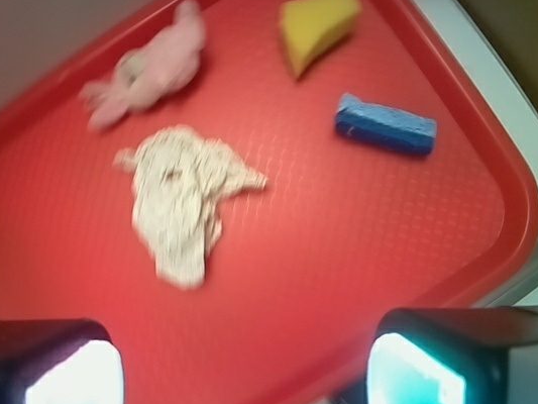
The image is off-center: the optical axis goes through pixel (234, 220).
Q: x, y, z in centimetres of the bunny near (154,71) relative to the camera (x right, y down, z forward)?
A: (-5.4, -10.1, 22.2)
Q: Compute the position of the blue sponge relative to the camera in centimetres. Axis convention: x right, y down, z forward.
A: (10.4, -5.7, 20.8)
